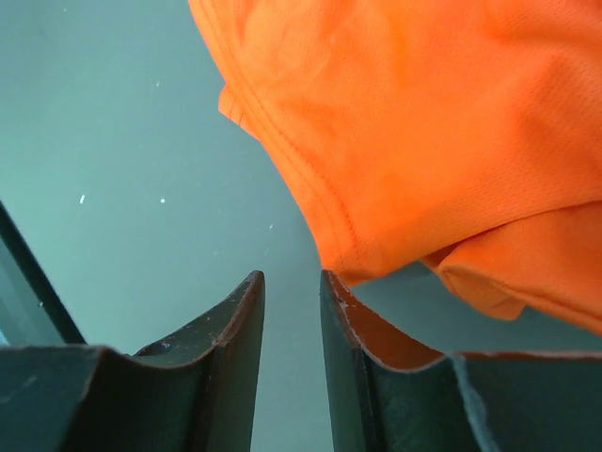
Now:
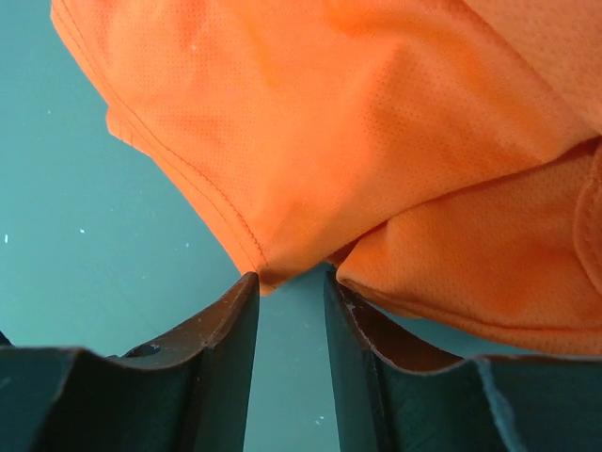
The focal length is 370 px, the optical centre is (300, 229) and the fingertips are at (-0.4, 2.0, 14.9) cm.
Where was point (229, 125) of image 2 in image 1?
[348, 117]
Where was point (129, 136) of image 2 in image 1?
[239, 115]
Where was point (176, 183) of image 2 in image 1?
[282, 165]
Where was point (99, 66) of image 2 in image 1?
[230, 46]
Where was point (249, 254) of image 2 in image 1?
[341, 244]
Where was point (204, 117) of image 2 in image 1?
[324, 106]
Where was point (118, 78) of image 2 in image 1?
[249, 60]
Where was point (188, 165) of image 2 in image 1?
[297, 150]
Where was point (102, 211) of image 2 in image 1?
[190, 185]
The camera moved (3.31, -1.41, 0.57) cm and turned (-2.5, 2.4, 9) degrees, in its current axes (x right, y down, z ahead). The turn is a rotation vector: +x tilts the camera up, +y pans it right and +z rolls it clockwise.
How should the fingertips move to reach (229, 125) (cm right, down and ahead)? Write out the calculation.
Same point in image 1: (348, 117)
Lens distortion: small
Without the rotation = (348, 117) rotated by (2.5, -2.4, -9) degrees = (313, 95)
Parallax in x = 313 − 229 = 84 px
Pixels from centre = 313 − 300 = 13 px
Depth = (focal length × move right − pixels from centre × move ahead) ÷ parallax = (370 × 3.31 − 13 × 0.57) ÷ 84 = (1224.7 − 7.41) ÷ 84 = 1217.29 ÷ 84 = 14.5 cm
Right of the camera = (x − centre x) × depth ÷ focal length = (229 − 300) × 14.5 ÷ 370 = -2.8 cm
Down from the camera = (y − centre y) × depth ÷ focal length = (125 − 229) × 14.5 ÷ 370 = -4.1 cm
Offset = (right, down, depth) − fingertips = (-2.8, -4.1, 14.5) − (-0.4, 2.0, 14.9) = (-2.4, -6.1, -0.4) cm
Would closing now pinch that exact spot? no
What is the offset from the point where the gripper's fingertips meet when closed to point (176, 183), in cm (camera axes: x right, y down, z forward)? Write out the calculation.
Same point in image 1: (282, 165)
Lens distortion: small
Without the rotation = (282, 165) rotated by (2.5, -2.4, -9) degrees = (255, 153)
Parallax in x = 255 − 176 = 79 px
Pixels from centre = 255 − 300 = -45 px
Depth = (focal length × move right − pixels from centre × move ahead) ÷ parallax = (370 × 3.31 − (-45) × 0.57) ÷ 79 = (1224.7 − (-25.65)) ÷ 79 = 1250.35 ÷ 79 = 15.8 cm
Right of the camera = (x − centre x) × depth ÷ focal length = (176 − 300) × 15.8 ÷ 370 = -5.3 cm
Down from the camera = (y − centre y) × depth ÷ focal length = (183 − 229) × 15.8 ÷ 370 = -2.0 cm
Offset = (right, down, depth) − fingertips = (-5.3, -2.0, 15.8) − (-0.4, 2.0, 14.9) = (-4.9, -4.0, 0.9) cm
Would closing now pinch that exact spot? no
